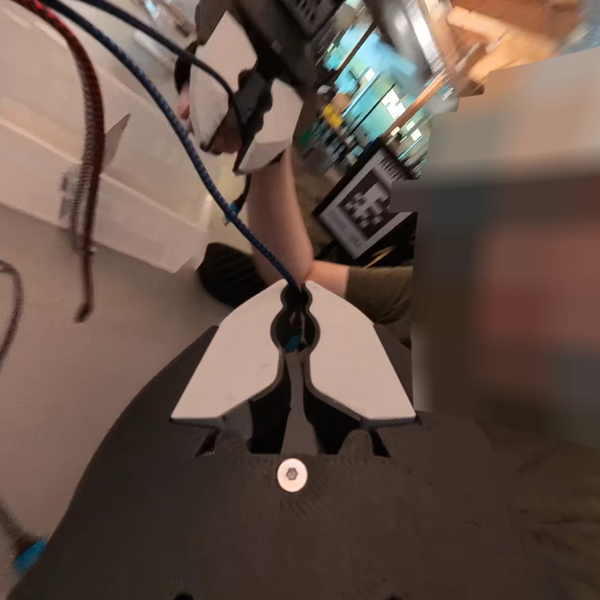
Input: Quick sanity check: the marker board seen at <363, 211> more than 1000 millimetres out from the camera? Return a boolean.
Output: false
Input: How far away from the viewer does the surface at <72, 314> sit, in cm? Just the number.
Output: 25.1
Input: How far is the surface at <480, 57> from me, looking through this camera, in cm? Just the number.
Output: 493.7
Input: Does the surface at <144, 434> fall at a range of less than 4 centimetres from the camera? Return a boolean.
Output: false
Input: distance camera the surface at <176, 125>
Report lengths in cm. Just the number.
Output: 10.6
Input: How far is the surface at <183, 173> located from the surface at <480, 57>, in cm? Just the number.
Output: 740.9
